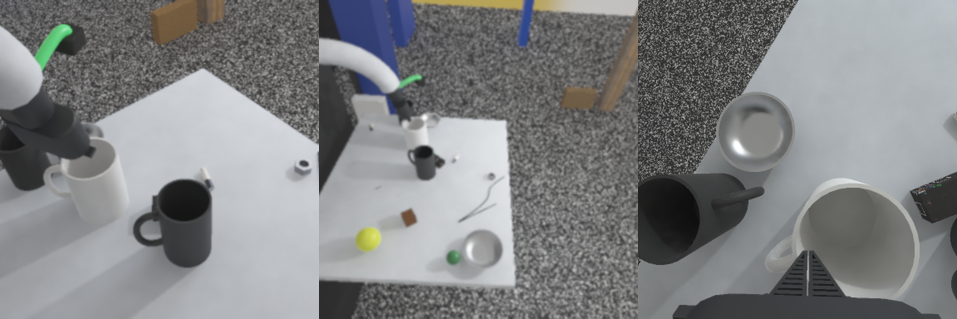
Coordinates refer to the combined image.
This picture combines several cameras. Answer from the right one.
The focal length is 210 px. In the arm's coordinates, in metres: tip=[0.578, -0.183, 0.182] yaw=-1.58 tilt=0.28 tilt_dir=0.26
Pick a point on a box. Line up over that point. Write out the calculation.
Box: at (955, 193)
Going straight down, the gripper lands at: (815, 220)
Error right in the picture ≈ 0.145 m
Error up in the picture ≈ 0.036 m
Picture right, in the arm's axes = (cos(yaw), sin(yaw)) = (cos(-1.58), sin(-1.58)) = (-0.009, -1.000)
Picture up, in the arm's axes = (-sin(yaw), cos(yaw)) = (1.000, -0.009)
Move = error right × picture right + error up × picture up = 0.145 × (-0.009, -1.000) + 0.036 × (1.000, -0.009) = (0.035, -0.145) m
New position = tip + move = (0.578, -0.183) + (0.035, -0.145) = (0.613, -0.328) m
Distance to move = √(0.035² + (-0.145)²) = 0.149 m
Lined up to begin with (within 0.02 m)? 0.149 ≥ 0.02, so no
